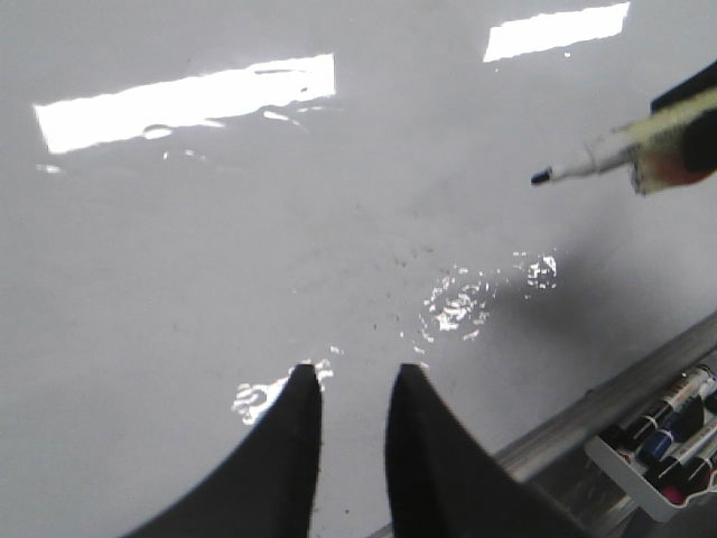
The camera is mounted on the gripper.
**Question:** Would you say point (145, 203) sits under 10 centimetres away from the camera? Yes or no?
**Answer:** No.

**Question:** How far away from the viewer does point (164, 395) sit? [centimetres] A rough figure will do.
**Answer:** Around 22 centimetres.

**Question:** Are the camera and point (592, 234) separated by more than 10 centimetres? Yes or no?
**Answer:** Yes.

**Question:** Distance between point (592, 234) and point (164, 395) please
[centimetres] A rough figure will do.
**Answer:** Around 27 centimetres.

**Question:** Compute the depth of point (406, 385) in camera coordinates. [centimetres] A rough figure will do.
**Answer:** Around 10 centimetres.

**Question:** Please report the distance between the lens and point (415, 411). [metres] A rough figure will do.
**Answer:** Around 0.09 metres.

